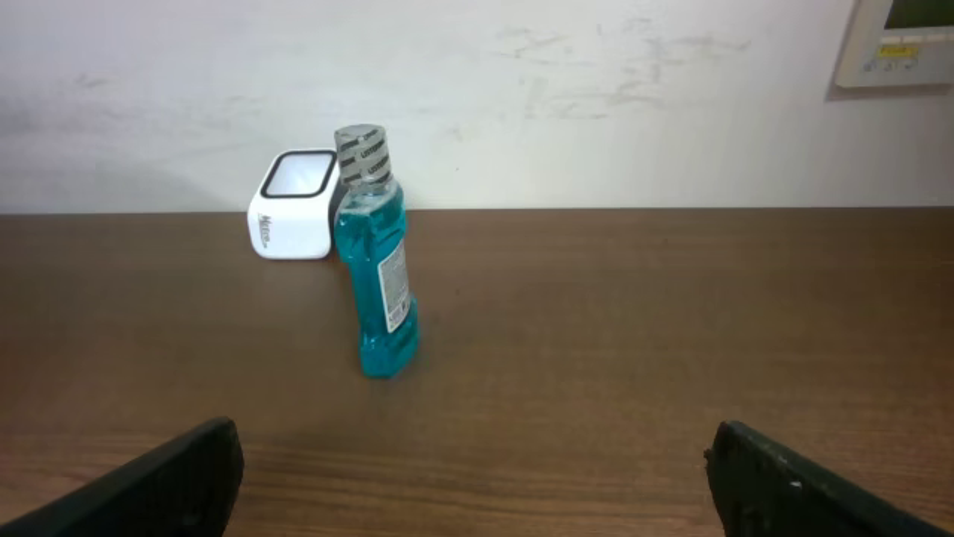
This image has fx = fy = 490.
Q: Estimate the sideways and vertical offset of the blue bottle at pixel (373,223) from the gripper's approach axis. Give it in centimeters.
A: Left by 6.3 centimeters, down by 2.8 centimeters.
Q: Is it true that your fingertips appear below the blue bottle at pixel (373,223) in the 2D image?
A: Yes.
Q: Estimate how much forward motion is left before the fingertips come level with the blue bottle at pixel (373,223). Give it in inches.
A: 8.3 inches.
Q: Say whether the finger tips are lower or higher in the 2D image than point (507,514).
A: Higher.
